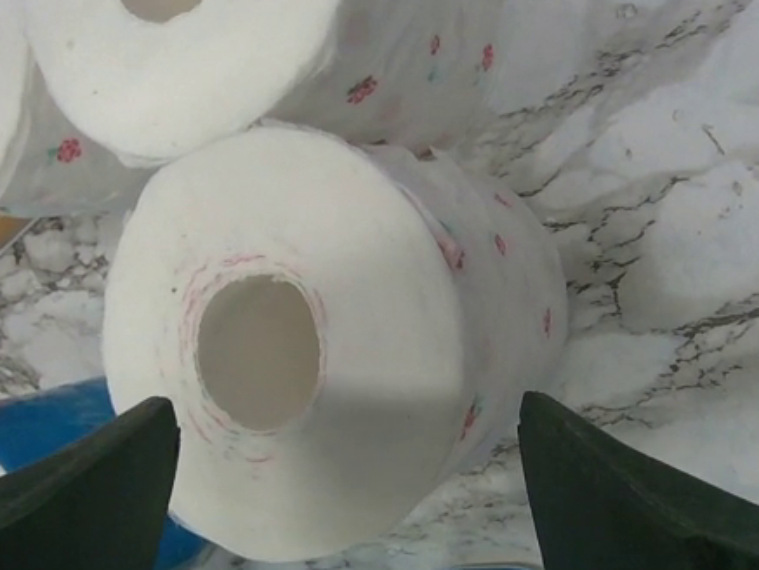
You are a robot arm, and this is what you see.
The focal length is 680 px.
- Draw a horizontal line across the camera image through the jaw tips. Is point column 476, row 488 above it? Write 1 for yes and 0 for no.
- 0
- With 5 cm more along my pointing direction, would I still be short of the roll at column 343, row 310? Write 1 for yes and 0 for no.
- 0
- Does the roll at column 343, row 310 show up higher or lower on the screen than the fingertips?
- higher
